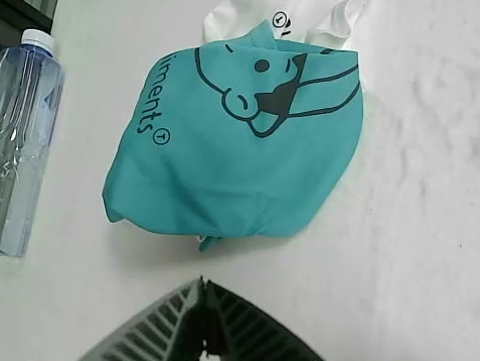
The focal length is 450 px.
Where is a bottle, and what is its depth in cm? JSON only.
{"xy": [25, 86], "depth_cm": 47.2}
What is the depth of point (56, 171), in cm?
46.6
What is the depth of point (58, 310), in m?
0.413
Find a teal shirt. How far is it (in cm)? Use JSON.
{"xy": [237, 144], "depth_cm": 29.5}
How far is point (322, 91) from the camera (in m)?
0.289
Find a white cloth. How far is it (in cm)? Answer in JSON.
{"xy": [312, 3], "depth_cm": 33.7}
